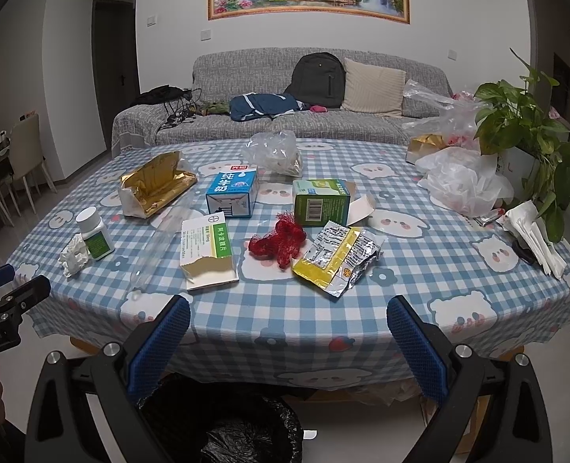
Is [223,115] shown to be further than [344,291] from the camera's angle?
Yes

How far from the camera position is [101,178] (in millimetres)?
542

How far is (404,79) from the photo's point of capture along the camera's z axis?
1.295 m

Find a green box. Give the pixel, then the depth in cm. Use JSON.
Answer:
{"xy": [320, 203], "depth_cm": 32.3}

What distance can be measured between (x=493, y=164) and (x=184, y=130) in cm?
125.3

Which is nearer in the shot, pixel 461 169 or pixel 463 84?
pixel 461 169

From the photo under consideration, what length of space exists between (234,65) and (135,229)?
1.605 metres

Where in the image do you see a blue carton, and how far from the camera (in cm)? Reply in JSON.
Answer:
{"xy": [231, 193], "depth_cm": 33.6}

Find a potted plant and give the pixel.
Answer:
(530, 132)

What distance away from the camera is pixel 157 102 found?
1.185 metres

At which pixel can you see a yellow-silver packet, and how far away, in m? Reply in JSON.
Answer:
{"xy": [336, 258], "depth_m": 0.263}

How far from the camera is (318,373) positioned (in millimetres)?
259

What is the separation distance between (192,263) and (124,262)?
0.406 feet

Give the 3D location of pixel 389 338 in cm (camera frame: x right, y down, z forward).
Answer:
(10.0, 10.4, 20.5)

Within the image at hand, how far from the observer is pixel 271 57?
1397 mm

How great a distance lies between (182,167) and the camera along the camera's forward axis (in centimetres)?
45.8

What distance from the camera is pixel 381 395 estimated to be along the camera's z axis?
0.345 metres

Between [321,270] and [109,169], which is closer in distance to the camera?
[321,270]

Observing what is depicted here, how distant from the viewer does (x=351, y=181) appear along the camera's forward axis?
45.6 centimetres

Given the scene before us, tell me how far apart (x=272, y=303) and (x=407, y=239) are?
0.209 m

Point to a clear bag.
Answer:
[275,155]

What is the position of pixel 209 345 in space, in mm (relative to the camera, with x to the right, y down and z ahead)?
(-79, 118, 226)
